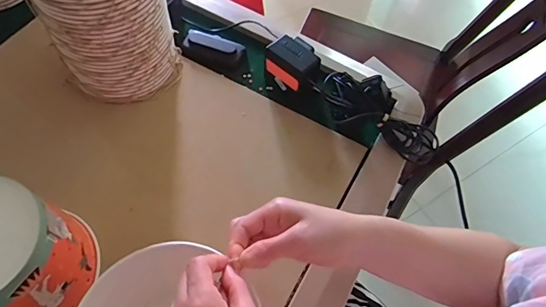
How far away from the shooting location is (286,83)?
634 mm

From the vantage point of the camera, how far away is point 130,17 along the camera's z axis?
503 mm

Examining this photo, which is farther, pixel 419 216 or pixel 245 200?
pixel 419 216

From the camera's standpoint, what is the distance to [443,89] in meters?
1.122

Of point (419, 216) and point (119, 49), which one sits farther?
point (419, 216)

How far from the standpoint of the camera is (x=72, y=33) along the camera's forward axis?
49.9 centimetres

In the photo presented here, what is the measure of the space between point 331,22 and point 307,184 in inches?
28.72

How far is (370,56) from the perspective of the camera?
1161mm

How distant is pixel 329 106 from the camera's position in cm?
62.0

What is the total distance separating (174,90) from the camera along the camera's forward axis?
63.6 cm

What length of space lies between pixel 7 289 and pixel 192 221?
0.761 ft

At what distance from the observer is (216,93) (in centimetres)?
63.8

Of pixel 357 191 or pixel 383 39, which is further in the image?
pixel 383 39

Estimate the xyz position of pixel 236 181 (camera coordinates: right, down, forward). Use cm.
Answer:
(-5.3, 4.0, 58.7)

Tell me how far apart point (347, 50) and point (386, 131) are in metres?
0.651

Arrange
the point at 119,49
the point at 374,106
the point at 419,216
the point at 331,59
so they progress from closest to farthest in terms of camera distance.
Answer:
the point at 119,49, the point at 374,106, the point at 331,59, the point at 419,216

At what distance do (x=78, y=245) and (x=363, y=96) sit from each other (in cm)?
41.8

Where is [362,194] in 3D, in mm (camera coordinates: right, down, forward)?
(130, 60, 595)

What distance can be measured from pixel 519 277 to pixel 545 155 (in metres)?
1.986

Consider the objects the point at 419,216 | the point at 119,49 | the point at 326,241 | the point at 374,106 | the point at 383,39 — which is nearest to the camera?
the point at 326,241

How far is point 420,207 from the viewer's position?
1.377m

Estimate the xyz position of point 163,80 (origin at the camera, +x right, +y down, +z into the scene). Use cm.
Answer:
(-17.0, -11.3, 62.6)

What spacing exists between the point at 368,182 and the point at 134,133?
0.352 meters
